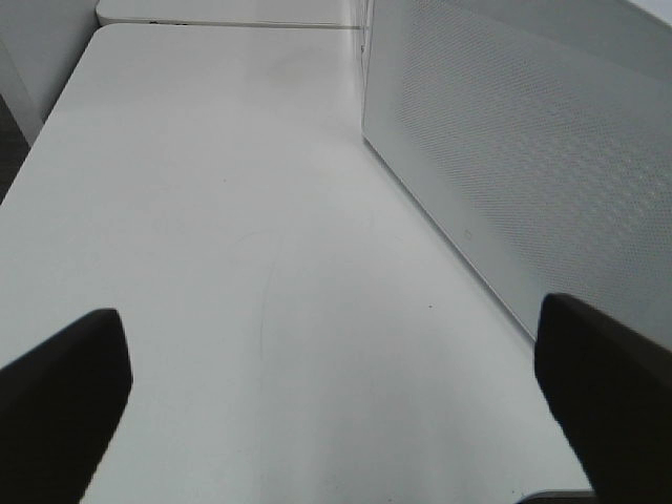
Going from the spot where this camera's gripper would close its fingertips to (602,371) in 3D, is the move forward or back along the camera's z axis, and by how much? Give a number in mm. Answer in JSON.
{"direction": "back", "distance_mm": 23}

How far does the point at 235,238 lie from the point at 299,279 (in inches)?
2.86

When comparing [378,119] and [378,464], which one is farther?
[378,119]

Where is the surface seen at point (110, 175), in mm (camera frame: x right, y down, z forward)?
(-217, -52, 508)

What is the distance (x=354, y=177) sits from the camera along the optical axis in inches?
20.27

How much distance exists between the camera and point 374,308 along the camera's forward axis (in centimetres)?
41.7

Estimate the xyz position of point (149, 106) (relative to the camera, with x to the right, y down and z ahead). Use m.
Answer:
(-0.206, -0.137, 0.582)

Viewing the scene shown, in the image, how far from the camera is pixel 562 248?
33.1cm

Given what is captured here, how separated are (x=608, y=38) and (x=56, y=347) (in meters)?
0.267

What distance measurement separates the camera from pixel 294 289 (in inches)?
16.79

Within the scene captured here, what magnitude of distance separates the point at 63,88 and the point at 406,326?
49.4 cm

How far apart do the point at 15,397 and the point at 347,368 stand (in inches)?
12.40

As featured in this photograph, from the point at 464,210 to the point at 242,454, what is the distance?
245 mm

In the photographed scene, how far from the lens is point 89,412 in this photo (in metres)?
0.104

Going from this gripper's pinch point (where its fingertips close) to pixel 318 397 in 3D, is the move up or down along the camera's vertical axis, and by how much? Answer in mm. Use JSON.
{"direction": "down", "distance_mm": 87}

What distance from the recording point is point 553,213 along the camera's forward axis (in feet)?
1.076

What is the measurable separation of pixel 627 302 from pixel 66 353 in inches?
11.66

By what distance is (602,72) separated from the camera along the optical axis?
0.864 feet

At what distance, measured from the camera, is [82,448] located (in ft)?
0.332

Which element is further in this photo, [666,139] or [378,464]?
[378,464]

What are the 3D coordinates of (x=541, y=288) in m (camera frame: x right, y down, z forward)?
(0.145, 0.041, 0.365)

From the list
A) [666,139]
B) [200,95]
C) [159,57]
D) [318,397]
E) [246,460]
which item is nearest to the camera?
[666,139]

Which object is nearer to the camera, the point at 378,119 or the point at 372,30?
the point at 372,30

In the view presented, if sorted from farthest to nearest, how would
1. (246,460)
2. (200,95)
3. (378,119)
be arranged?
(200,95), (378,119), (246,460)

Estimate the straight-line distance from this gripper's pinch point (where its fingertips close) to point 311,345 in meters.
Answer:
0.278

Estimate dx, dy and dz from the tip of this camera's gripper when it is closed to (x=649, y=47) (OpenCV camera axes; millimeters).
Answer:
(142, -114, 115)

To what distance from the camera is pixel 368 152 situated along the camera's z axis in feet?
1.777
